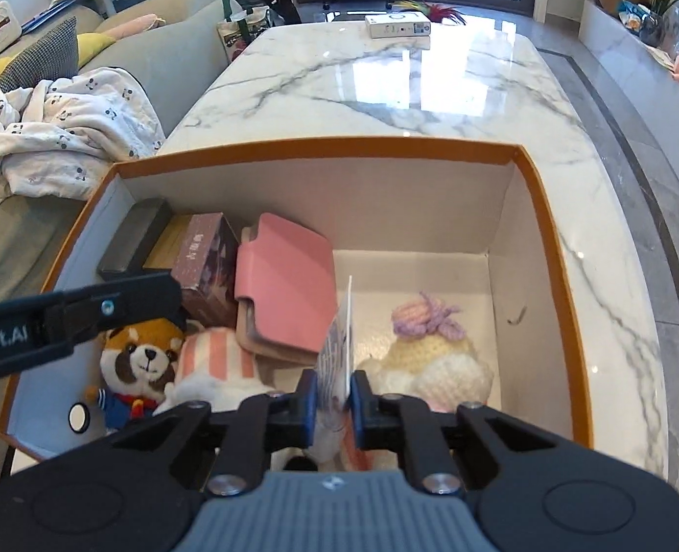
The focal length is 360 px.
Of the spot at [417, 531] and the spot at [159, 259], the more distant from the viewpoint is the spot at [159, 259].
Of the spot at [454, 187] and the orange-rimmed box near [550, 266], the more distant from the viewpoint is the spot at [454, 187].
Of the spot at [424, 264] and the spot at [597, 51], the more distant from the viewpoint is the spot at [597, 51].
